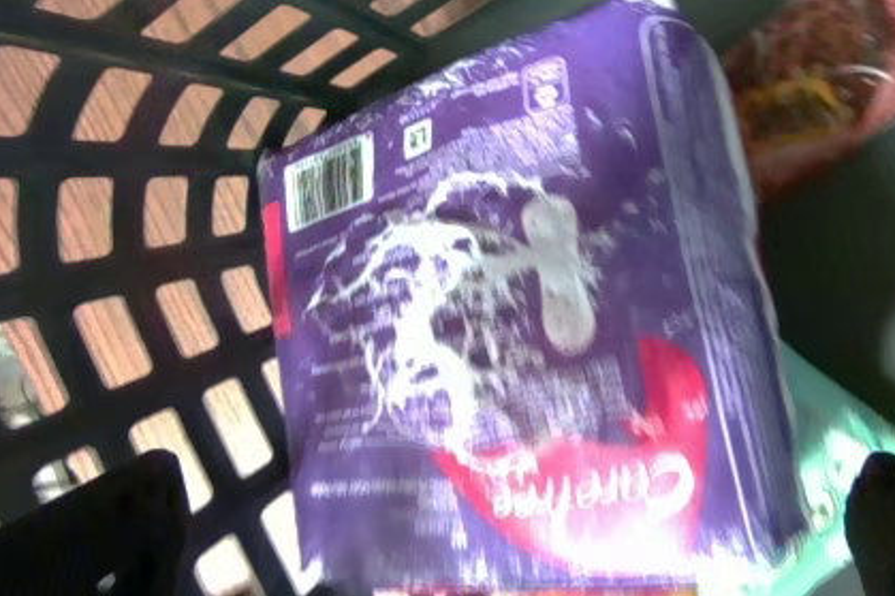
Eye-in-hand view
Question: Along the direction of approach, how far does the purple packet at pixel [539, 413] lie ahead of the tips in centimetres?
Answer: 4.2

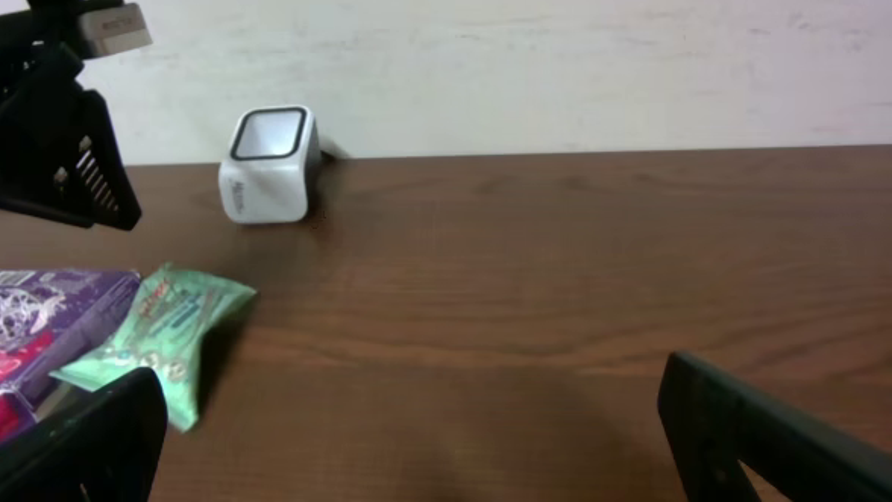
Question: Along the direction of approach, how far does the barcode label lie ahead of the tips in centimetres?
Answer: 23.1

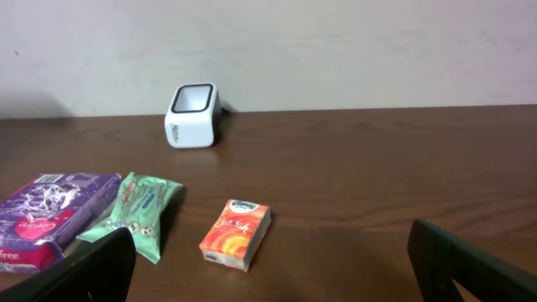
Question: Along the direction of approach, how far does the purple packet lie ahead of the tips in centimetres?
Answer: 17.0

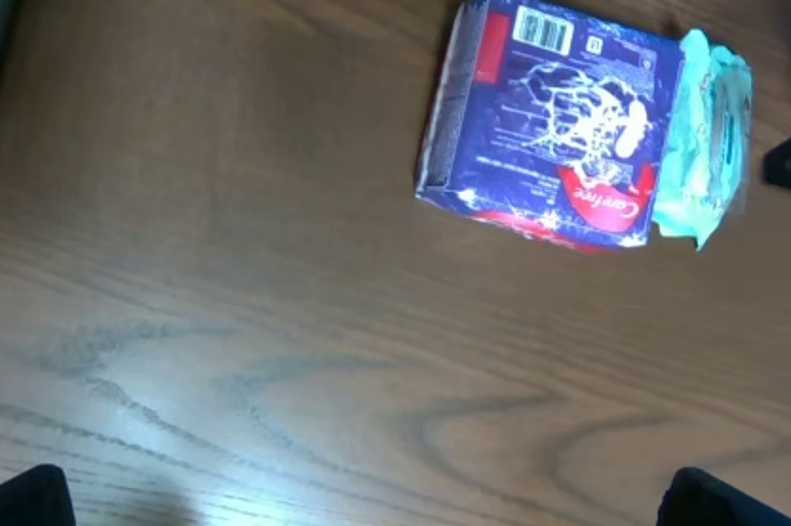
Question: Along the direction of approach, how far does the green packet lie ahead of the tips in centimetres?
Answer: 28.8

